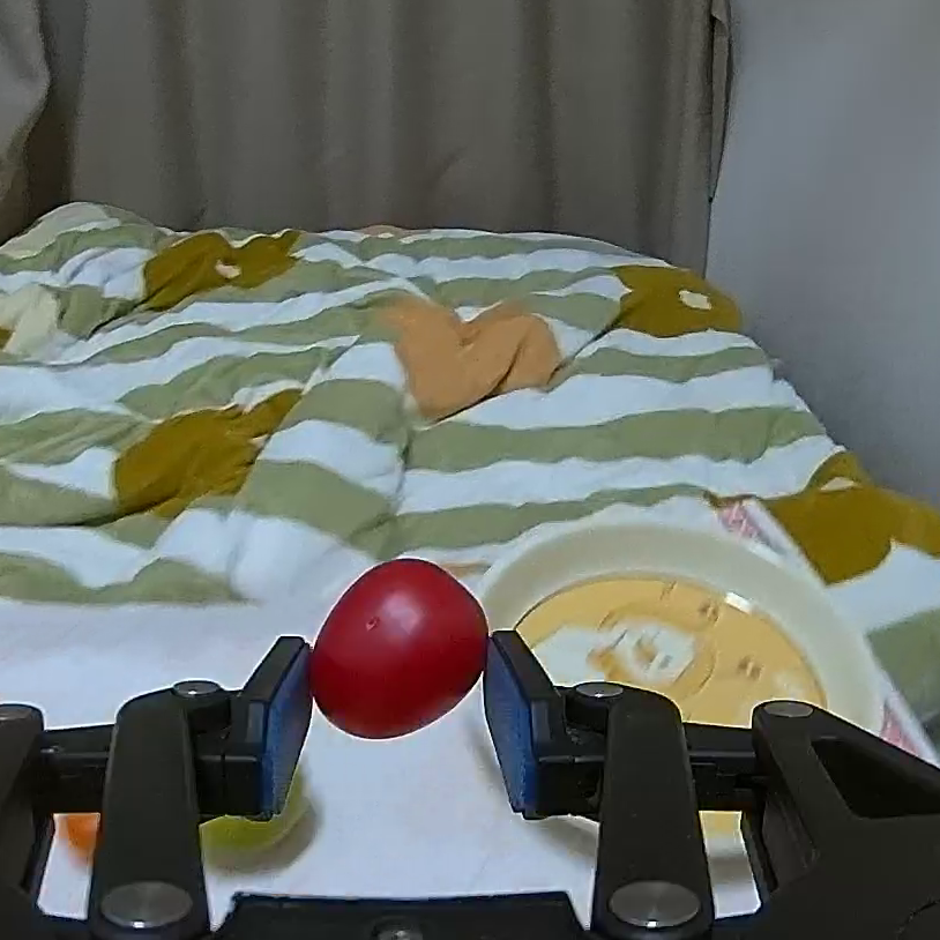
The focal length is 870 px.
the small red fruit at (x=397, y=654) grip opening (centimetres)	3.4
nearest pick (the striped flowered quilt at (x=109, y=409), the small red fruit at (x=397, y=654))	small red fruit
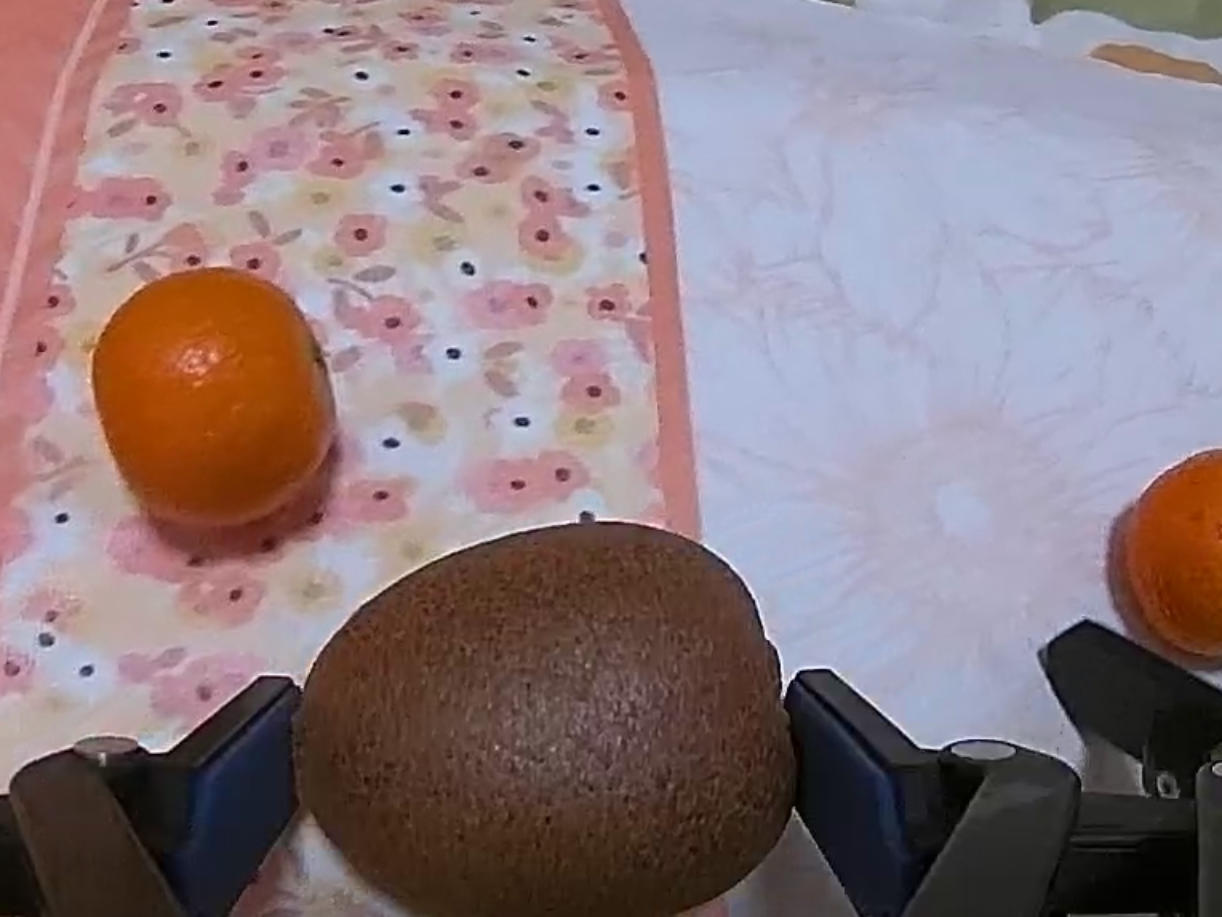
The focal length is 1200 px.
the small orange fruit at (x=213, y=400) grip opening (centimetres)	3.2
